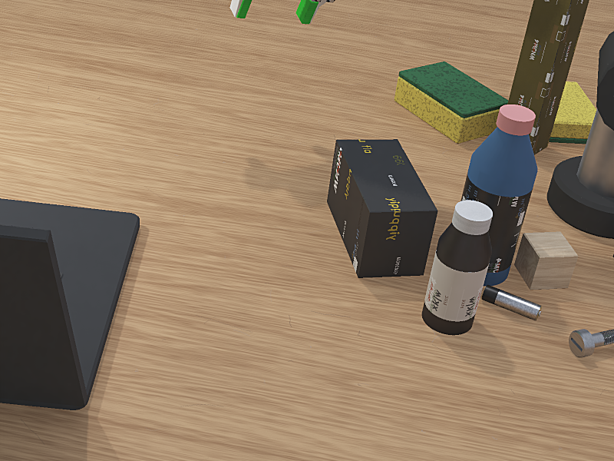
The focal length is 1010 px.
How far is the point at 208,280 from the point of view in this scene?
2.830 ft

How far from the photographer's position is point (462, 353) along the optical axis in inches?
32.34

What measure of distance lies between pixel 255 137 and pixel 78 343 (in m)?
0.383

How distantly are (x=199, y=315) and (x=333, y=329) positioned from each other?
0.111 meters

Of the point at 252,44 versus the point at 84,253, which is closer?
the point at 84,253

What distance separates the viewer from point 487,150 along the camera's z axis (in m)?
0.846

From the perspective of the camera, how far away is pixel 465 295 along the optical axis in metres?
0.816

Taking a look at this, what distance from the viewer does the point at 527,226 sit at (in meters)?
0.993

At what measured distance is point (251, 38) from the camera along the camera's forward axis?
1.286 m

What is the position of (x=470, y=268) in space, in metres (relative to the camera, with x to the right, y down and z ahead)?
(0.130, 0.030, 0.801)

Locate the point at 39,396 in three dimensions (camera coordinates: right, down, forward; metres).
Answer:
(-0.187, 0.116, 0.704)

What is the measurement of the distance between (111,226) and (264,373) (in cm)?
21.4

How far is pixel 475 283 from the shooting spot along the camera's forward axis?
813 millimetres

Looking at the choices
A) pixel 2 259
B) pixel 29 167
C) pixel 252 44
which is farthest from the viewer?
pixel 252 44

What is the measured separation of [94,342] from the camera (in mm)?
765

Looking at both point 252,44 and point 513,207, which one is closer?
point 513,207

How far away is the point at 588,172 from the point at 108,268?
476 millimetres
